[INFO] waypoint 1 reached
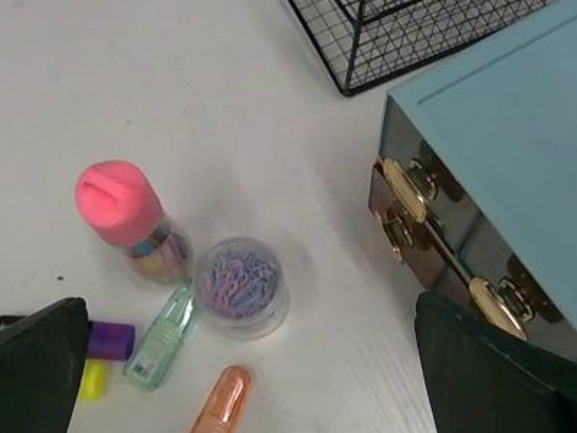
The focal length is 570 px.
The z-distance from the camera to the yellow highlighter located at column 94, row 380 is 0.381 meters.
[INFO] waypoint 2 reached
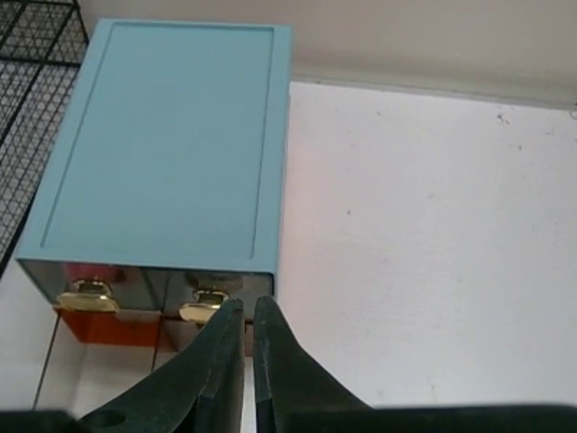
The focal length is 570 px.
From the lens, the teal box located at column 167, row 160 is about 0.389 meters away.
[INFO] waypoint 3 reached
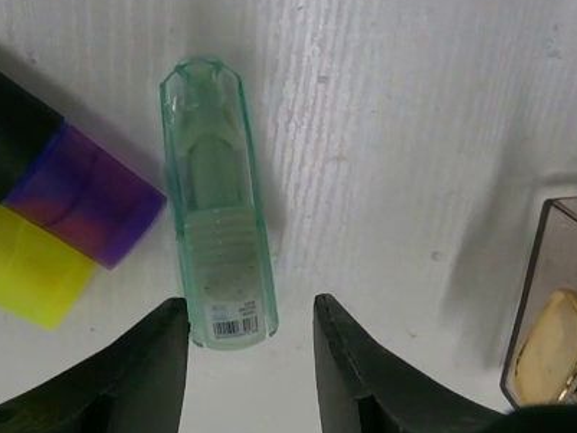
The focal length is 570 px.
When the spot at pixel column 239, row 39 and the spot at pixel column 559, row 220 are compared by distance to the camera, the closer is the spot at pixel column 239, row 39.
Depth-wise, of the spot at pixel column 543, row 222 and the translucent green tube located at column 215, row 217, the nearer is the translucent green tube located at column 215, row 217.
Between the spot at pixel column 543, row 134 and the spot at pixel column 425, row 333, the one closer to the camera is the spot at pixel column 543, row 134.
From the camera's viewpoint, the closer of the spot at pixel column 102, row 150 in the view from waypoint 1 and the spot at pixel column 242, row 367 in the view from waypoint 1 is the spot at pixel column 242, row 367 in the view from waypoint 1.
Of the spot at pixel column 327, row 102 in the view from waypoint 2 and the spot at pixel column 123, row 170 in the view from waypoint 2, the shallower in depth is the spot at pixel column 123, row 170 in the view from waypoint 2.
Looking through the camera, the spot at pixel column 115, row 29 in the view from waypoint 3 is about 0.135 meters away.
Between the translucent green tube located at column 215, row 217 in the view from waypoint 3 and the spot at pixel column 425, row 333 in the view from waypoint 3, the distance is 0.094 meters.
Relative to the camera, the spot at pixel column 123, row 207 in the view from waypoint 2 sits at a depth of 0.367 meters.
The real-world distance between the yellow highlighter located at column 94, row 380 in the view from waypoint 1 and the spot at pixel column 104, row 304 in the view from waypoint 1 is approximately 0.059 meters.
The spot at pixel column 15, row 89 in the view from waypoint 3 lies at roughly 0.129 meters from the camera.
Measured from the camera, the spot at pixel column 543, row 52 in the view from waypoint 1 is 0.305 meters away.
